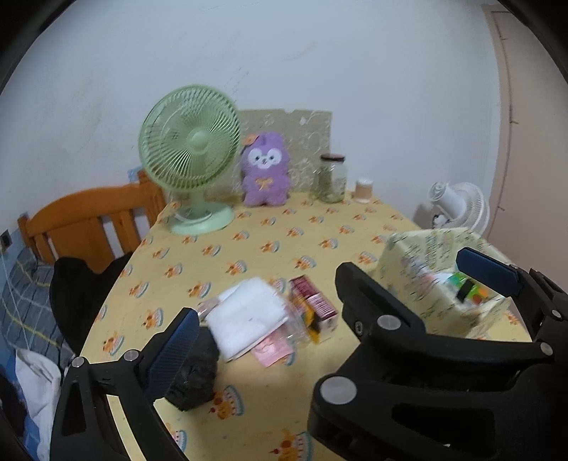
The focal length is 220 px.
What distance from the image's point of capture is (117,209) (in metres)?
0.587

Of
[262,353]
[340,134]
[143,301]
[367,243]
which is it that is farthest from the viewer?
[340,134]

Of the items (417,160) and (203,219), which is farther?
(417,160)

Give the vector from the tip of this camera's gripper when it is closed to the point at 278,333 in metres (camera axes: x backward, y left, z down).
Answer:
(-0.099, 0.008, 0.060)

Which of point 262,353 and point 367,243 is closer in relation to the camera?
point 262,353

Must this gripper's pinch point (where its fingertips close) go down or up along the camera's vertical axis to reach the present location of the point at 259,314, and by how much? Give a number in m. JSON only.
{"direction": "down", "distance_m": 0.037}

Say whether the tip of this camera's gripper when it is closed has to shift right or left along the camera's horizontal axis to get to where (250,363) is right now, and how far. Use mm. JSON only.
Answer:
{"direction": "left", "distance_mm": 39}

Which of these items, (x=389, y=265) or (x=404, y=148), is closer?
(x=389, y=265)

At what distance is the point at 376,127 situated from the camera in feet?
2.089

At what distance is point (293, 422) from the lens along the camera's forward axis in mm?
158

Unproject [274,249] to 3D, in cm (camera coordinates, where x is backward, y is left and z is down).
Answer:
(-42.0, 2.2, 0.2)

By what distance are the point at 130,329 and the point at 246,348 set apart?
0.179m

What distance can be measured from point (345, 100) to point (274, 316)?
0.686 m

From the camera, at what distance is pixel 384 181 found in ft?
2.462

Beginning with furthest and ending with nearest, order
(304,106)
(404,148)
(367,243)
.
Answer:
(404,148) > (304,106) > (367,243)

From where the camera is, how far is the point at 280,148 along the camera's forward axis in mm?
582

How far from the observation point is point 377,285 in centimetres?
7.7

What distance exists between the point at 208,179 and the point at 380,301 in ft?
1.416

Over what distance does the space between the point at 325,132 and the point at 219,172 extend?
395mm

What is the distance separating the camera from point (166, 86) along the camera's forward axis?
0.451 m

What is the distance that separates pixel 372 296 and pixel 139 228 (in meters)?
0.817

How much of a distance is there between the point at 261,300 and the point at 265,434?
0.481 ft

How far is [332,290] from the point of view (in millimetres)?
320

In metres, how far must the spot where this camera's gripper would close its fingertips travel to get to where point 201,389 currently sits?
0.131

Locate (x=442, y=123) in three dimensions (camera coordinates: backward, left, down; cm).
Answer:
(-63.8, -66.7, -53.0)

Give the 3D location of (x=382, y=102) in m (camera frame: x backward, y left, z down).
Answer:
(-0.587, -0.339, -0.511)

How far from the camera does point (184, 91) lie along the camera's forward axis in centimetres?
28.5
